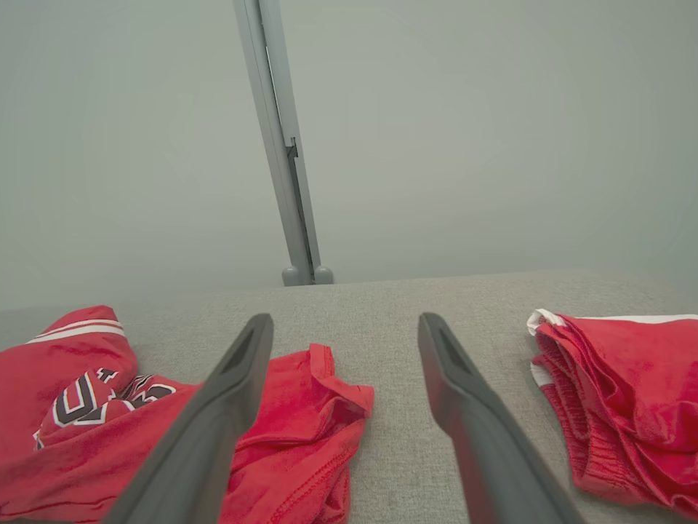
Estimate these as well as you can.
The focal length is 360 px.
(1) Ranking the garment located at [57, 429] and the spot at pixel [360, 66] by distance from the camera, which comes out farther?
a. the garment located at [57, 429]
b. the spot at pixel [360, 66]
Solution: b
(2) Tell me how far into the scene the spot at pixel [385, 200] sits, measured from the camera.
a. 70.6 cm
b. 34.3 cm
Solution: a
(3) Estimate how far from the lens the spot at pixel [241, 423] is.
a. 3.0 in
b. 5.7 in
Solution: a
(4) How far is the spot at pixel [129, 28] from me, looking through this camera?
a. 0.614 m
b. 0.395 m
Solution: a
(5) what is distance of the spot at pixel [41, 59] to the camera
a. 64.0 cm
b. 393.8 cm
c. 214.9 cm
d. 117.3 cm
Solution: a
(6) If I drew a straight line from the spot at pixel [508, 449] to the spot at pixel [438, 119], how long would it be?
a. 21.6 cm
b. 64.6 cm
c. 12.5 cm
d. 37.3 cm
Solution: b
